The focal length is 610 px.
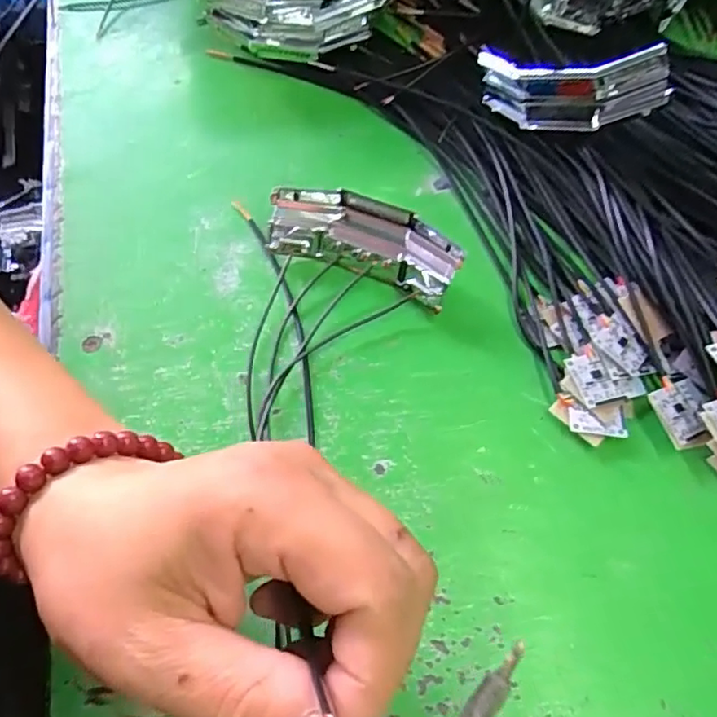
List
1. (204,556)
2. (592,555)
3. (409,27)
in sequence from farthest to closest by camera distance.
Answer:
1. (409,27)
2. (592,555)
3. (204,556)

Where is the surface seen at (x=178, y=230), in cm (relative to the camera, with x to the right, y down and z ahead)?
(-9.8, -6.9, 32.9)

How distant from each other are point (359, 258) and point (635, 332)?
0.447 ft

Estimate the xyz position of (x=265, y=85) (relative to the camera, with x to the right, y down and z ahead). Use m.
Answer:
(-0.058, -0.171, 0.381)

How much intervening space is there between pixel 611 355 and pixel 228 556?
206 mm

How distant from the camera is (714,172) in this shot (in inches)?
11.92

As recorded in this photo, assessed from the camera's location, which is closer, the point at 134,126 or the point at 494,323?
the point at 494,323

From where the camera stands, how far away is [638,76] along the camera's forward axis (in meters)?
0.290

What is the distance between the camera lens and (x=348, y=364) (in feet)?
0.951

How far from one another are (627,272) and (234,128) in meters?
0.239

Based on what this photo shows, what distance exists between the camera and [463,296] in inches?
11.97

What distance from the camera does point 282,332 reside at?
0.298 metres

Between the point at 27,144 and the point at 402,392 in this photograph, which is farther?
the point at 27,144

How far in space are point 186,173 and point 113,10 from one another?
158mm

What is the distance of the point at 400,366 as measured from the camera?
0.944 feet

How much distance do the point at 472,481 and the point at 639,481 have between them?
0.072 meters

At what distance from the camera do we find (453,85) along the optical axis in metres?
0.365

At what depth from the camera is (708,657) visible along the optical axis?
230mm

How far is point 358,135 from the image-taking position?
1.178 ft

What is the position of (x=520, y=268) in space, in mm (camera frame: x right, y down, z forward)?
(83, -46, 312)

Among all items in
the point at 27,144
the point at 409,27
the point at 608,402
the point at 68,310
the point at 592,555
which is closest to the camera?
the point at 592,555

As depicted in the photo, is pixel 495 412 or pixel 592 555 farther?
pixel 495 412

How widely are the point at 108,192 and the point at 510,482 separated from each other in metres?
0.266
